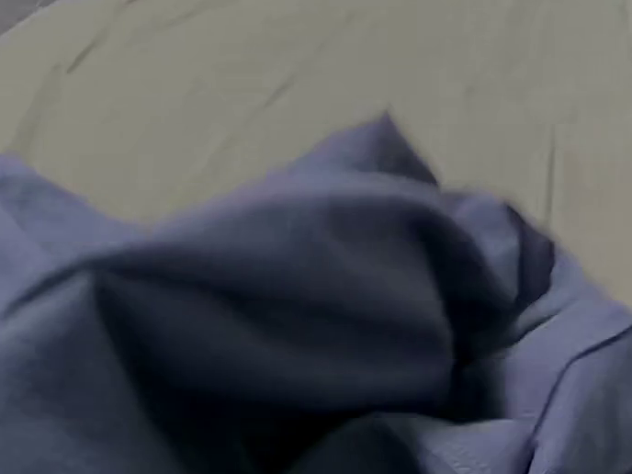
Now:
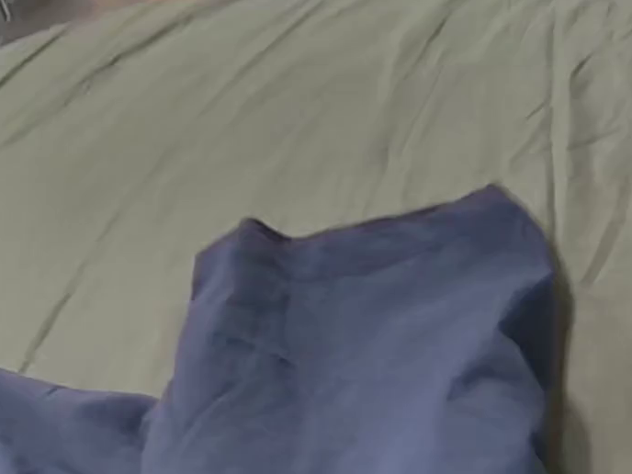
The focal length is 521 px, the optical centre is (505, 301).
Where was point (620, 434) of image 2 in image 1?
out of view
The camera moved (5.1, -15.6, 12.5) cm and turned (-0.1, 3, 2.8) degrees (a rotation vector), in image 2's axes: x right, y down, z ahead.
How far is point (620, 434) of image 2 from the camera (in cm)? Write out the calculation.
Same point in image 1: out of view, so can't triangulate
Depth by eye ~ 18.0 cm
